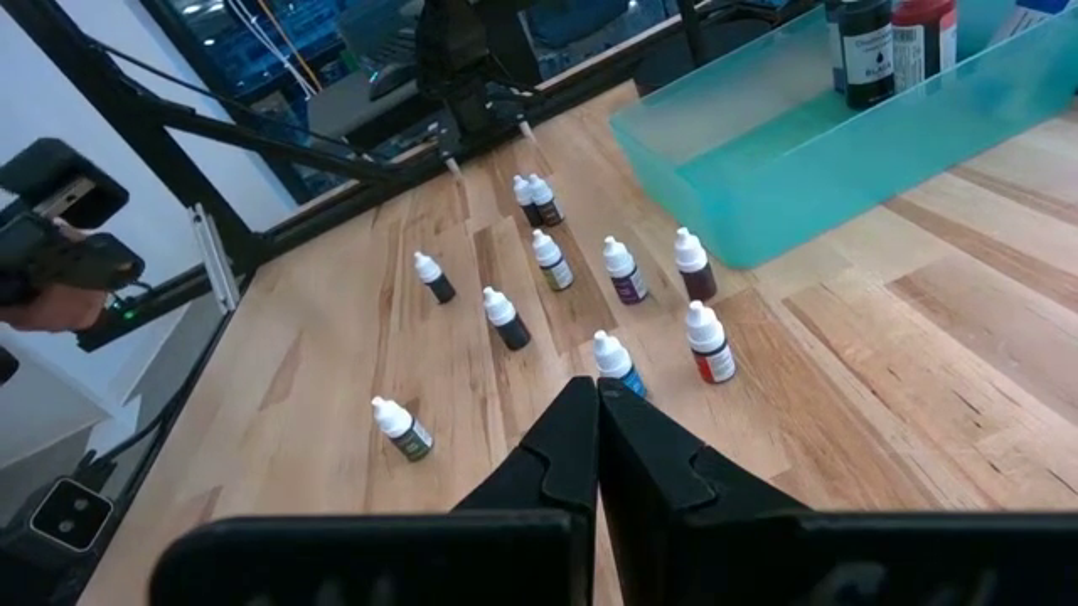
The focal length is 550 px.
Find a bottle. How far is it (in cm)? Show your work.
Location: (410, 436)
Edges: (374, 398), (425, 454)
Size in the image = sqrt((425 - 374)^2 + (454 - 398)^2) = 76 px
Real size ≈ 4.7 cm
Distance from the camera = focal length * real size / size in the image = 550 * 4.7 / 76 = 34.0 cm
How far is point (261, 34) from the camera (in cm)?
322.2
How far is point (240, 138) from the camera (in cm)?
67.8
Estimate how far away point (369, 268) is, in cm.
59.3
